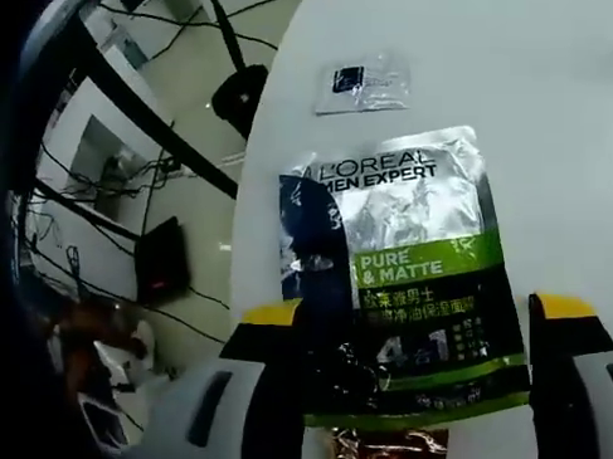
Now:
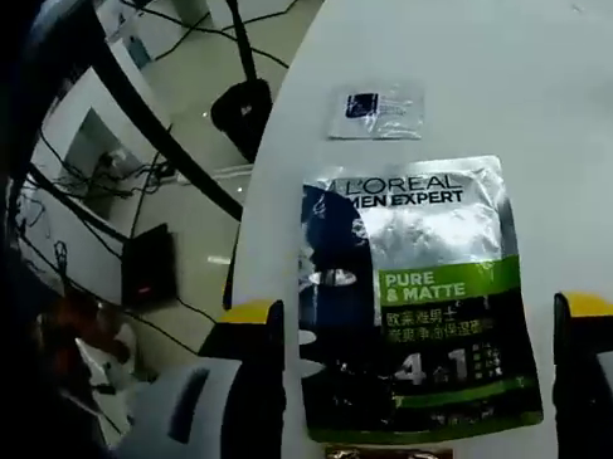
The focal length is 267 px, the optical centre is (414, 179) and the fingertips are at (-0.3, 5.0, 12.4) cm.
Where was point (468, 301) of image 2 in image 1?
[445, 279]
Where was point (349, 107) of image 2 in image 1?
[335, 82]
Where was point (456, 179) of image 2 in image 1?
[429, 153]
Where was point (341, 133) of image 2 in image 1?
[328, 109]
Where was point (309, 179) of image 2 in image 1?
[287, 167]
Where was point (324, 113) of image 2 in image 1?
[312, 90]
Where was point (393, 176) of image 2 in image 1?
[365, 156]
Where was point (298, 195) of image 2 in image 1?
[277, 185]
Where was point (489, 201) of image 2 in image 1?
[464, 174]
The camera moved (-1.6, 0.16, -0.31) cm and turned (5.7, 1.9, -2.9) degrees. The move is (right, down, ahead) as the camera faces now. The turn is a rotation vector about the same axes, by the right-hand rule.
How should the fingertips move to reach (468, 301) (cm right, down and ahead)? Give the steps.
Match in image 1: (445, 279)
Lens distortion: too large to triangulate
Estimated depth ~ 10.8 cm
Right of the camera ~ 2.4 cm
Down from the camera ~ 5.4 cm
From the fingertips = (right, down, depth) - fingertips = (2.4, 5.4, 10.8) - (-0.3, 5.0, 12.4) = (2.7, 0.4, -1.6) cm
Would the fingertips close on that exact spot? maybe
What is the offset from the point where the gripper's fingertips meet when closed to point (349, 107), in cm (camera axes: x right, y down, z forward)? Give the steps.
Match in image 1: (335, 82)
Lens distortion: too large to triangulate
Estimated depth ~ 16.9 cm
Right of the camera ~ -4.4 cm
Down from the camera ~ -4.8 cm
From the fingertips = (right, down, depth) - fingertips = (-4.4, -4.8, 16.9) - (-0.3, 5.0, 12.4) = (-4.1, -9.8, 4.5) cm
Would the fingertips close on that exact spot? no
